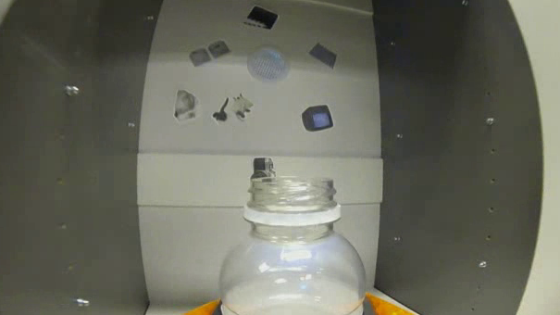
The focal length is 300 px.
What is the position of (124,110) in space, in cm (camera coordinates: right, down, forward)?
(-16.7, -5.8, 28.3)

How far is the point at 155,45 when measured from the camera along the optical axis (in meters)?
0.367

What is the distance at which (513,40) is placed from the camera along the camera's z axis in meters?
0.191

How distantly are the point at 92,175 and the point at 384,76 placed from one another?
412mm

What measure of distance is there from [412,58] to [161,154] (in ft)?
1.181

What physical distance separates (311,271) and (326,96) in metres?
0.345

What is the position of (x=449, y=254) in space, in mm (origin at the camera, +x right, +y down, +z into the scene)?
(186, 120, 271)

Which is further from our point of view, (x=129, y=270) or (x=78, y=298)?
(x=129, y=270)

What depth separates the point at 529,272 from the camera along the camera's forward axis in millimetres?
163

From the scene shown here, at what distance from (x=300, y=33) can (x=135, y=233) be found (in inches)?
15.51

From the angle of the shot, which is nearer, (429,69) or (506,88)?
(506,88)

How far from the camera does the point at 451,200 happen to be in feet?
0.919

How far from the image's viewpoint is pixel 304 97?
404 millimetres

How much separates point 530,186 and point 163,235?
403 millimetres

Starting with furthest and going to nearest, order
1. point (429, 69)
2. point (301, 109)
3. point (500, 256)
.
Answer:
point (301, 109) > point (429, 69) > point (500, 256)

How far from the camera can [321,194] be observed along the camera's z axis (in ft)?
0.384

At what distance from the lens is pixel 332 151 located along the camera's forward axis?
0.402 meters

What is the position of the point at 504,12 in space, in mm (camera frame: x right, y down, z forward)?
(217, -165, 193)

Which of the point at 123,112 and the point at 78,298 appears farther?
the point at 123,112

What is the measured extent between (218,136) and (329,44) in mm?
235

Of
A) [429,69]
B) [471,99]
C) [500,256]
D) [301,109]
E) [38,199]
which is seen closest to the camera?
[38,199]

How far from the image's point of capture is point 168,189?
0.346 metres

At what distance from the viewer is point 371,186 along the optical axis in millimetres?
406
